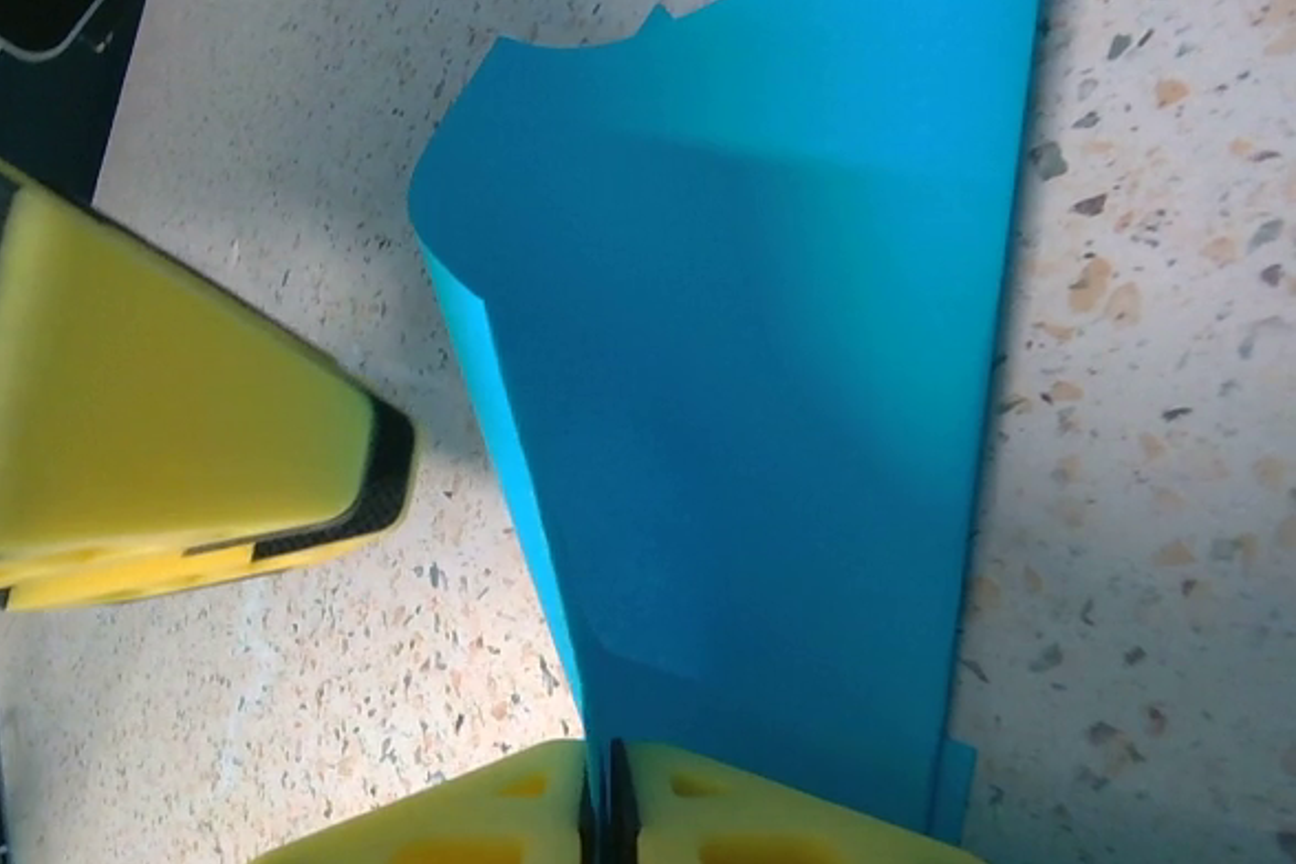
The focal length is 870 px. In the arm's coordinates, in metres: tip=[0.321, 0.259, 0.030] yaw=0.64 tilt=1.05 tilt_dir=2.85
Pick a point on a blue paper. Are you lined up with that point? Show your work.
Blue paper: at (715, 232)
Going straight down, the gripper lands at: (743, 775)
Gap right in the picture ~ 0.007 m (measured in the arm's xy plane; from this camera angle, the point appears left of the landing spot)
Gap up in the picture ~ 0.071 m
Picture right, in the arm's axes = (cos(yaw), sin(yaw)) = (cos(0.64), sin(0.64)) = (0.802, 0.597)
Picture up, in the arm's axes = (-sin(yaw), cos(yaw)) = (-0.597, 0.802)
Move = gap right * picture right + gap up * picture up = 0.007 * (0.802, 0.597) + 0.071 * (-0.597, 0.802) = (-0.037, 0.061) m
New position = tip + move = (0.321, 0.259) + (-0.037, 0.061) = (0.284, 0.320) m
Length of the move = sqrt((-0.037)**2 + 0.061**2) = 0.071 m
Lined up (within 0.02 m)? 0.071 >= 0.02, so no
